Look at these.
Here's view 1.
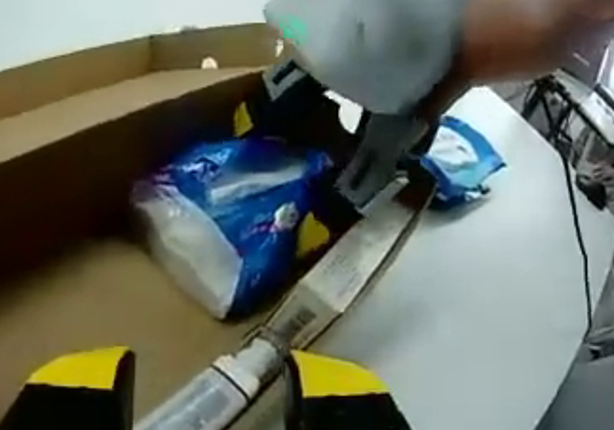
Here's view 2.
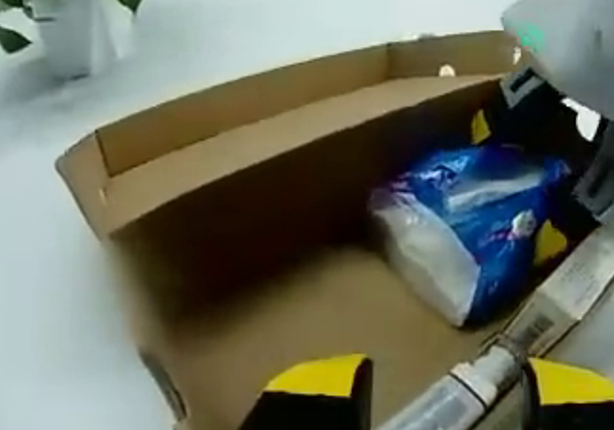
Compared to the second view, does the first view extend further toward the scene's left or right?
Right
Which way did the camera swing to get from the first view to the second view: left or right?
Left
